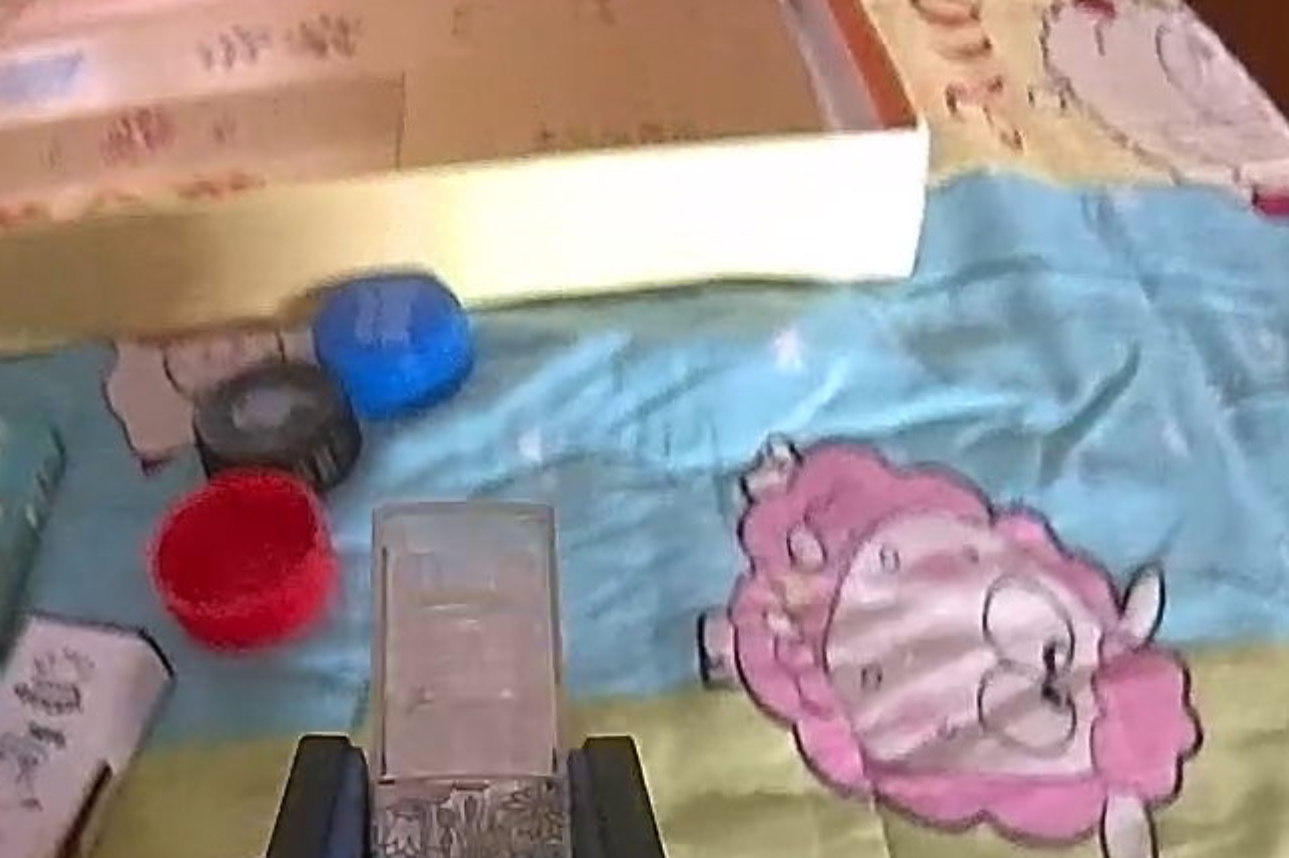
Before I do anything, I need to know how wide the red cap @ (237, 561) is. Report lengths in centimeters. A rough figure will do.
3cm.
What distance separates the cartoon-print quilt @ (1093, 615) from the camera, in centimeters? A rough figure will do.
18cm.
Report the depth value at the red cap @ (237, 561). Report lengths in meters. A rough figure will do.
0.21m.
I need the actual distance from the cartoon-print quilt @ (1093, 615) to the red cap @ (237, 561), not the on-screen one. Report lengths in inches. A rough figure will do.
6in.
